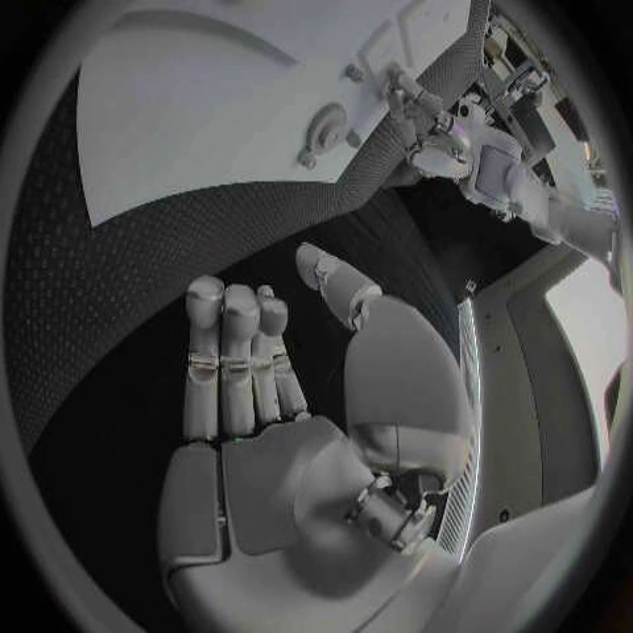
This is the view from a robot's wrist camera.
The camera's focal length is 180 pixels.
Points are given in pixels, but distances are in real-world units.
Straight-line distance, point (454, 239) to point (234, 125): 326.6 centimetres.
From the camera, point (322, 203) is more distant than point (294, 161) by 19.3 centimetres.
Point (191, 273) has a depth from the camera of 21.6 centimetres.
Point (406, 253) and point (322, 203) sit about 186.4 centimetres from each other.
